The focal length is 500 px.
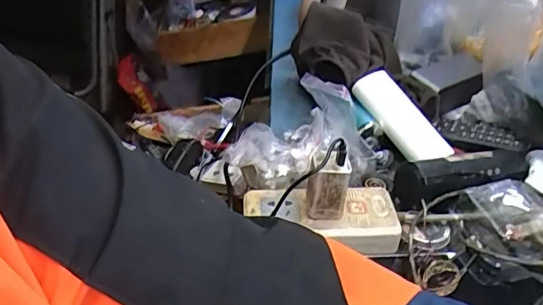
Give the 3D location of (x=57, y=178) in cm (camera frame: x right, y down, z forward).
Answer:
(-8.1, 1.0, 19.1)

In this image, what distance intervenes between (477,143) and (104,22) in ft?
4.898

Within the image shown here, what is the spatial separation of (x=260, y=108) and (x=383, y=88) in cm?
36.8

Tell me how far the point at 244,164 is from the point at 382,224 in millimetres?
160

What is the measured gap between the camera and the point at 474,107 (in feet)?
2.160

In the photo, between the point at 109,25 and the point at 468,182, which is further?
the point at 109,25

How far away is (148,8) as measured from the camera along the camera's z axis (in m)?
1.787

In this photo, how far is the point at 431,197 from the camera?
0.513m

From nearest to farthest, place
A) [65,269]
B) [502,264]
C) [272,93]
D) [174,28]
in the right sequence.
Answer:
[65,269], [502,264], [272,93], [174,28]

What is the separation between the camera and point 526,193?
19.92 inches

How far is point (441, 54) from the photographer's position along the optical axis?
63.4 centimetres

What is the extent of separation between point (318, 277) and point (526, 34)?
482 millimetres

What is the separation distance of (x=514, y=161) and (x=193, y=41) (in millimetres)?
956

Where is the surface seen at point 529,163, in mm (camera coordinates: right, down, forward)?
(287, 12, 558)

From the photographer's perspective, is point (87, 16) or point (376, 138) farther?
point (87, 16)

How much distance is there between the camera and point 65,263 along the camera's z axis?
0.600 ft

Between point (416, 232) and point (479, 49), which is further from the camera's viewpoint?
point (479, 49)

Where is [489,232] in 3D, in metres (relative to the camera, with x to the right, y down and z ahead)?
(0.225, 0.083, 0.519)

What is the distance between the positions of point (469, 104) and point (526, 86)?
0.086 m

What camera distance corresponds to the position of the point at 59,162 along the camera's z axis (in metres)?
0.193

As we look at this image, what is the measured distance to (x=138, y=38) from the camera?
1.796 meters

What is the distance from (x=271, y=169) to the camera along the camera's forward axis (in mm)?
548

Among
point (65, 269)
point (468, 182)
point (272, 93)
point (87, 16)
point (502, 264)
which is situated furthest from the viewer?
point (87, 16)
